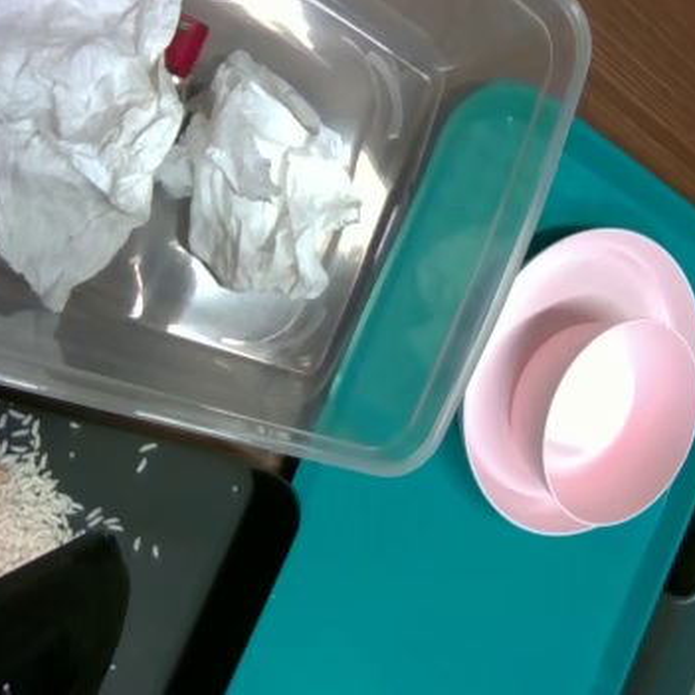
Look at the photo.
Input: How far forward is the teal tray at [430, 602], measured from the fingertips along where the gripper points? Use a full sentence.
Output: Counting only the direction the gripper points, the teal tray is ahead of the jaw tips by 20.0 centimetres.
